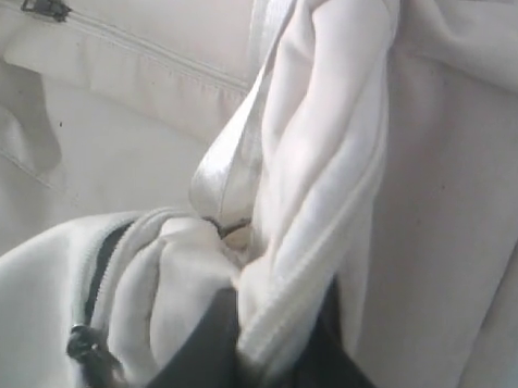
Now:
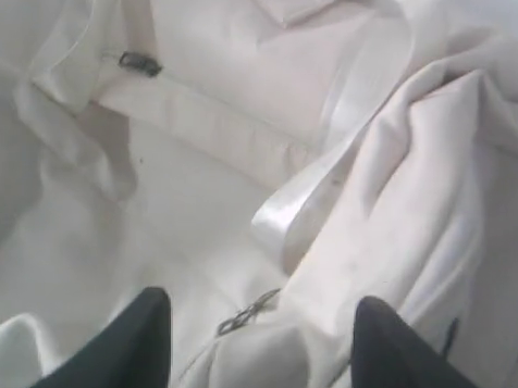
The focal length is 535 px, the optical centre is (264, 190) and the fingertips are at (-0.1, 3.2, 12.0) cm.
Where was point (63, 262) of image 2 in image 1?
out of view
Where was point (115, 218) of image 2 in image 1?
[37, 194]
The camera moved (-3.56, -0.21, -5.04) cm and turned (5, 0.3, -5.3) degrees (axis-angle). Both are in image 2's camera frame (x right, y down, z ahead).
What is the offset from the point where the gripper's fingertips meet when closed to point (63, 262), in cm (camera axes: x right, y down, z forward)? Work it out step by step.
In image 1: out of view, so can't triangulate
Depth ≈ 35.4 cm
Right of the camera = (x − centre x) × depth ÷ focal length = (63 − 264) × 35.4 ÷ 535 = -13.3 cm
Down from the camera = (y − centre y) × depth ÷ focal length = (262 − 190) × 35.4 ÷ 535 = 4.8 cm
Offset = (right, down, depth) − fingertips = (-13.3, 4.8, 35.4) − (-0.1, 3.2, 12.0) = (-13.2, 1.6, 23.4) cm
If I closed now, would that point be between the fingertips? no
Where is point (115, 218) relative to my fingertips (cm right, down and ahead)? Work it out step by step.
In image 1: (37, 194)
Lens distortion: small
Corrected for the turn = (37, 194) rotated by (-5, -0.3, 5.3) degrees = (31, 220)
Shift in x = 31 − 115 = -84 px
Pixels from centre = 31 − 264 = -233 px
Depth = (focal length × move right − pixels from centre × move ahead) ÷ shift = (535 × (-3.56) − (-233) × (-5.04)) ÷ (-84) = (-1904.6 − 1174.32) ÷ (-84) = -3078.92 ÷ (-84) = 36.7 cm
Right of the camera = (x − centre x) × depth ÷ focal length = (115 − 264) × 36.7 ÷ 535 = -10.2 cm
Down from the camera = (y − centre y) × depth ÷ focal length = (218 − 190) × 36.7 ÷ 535 = 1.9 cm
Offset = (right, down, depth) − fingertips = (-10.2, 1.9, 36.7) − (-0.1, 3.2, 12.0) = (-10.1, -1.3, 24.7) cm
If I closed now, would that point be between the fingertips? no
